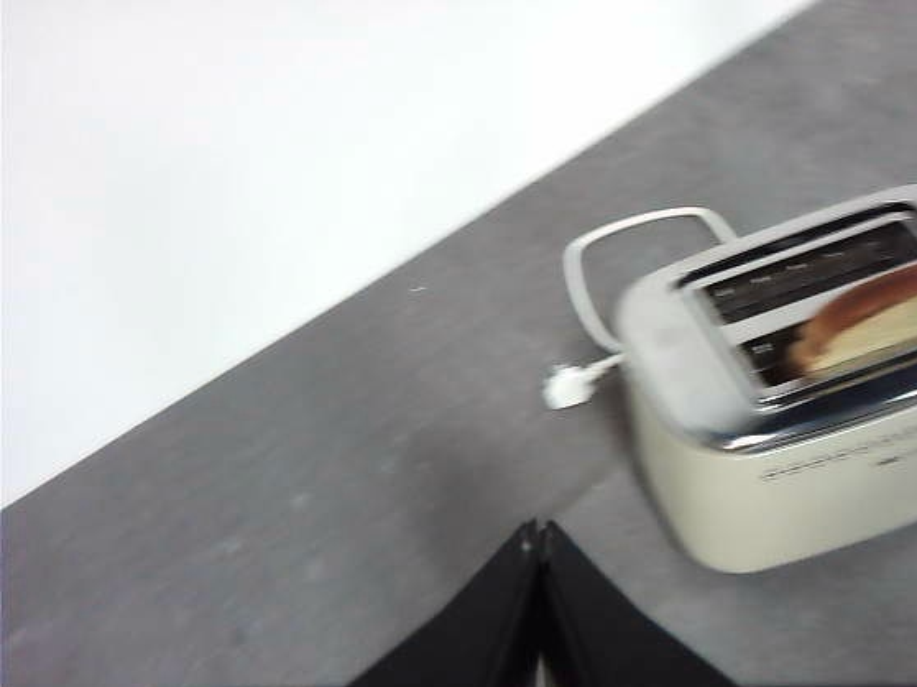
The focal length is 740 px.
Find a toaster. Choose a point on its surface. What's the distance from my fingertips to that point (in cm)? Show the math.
Where the fingertips would meet: pixel (537, 546), depth ≈ 13.3 cm
Toaster: pixel (838, 370), depth ≈ 40.1 cm
Forward = object depth − fingertip depth = 40.1 − 13.3 = 26.8 cm
Right of the fingertips ≈ 16.1 cm
Down from the fingertips ≈ -4.0 cm
Straight-line distance = √(forward² + right² + down²) = √(26.8² + 16.1² + (-4.0)²) = 31.5 cm
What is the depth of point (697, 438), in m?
0.402
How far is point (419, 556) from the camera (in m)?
0.593
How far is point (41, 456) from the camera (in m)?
0.700
